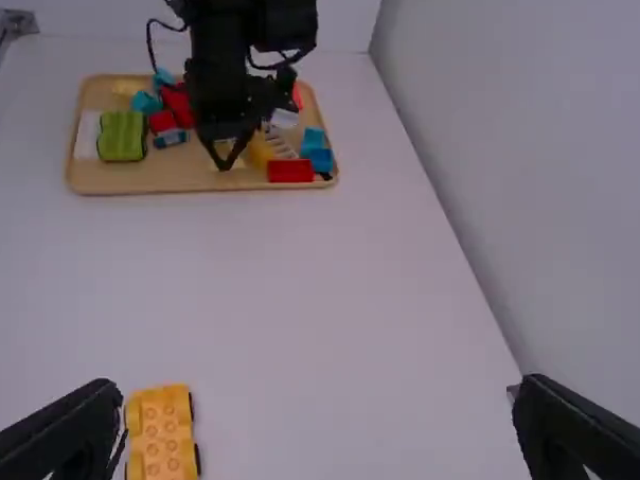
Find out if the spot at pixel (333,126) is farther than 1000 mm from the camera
No
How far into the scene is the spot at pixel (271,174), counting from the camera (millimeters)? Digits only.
599
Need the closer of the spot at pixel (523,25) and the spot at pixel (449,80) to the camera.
spot at pixel (523,25)
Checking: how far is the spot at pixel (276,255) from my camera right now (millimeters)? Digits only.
535
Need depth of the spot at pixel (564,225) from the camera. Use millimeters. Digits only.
460
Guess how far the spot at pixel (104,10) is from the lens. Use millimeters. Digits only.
733
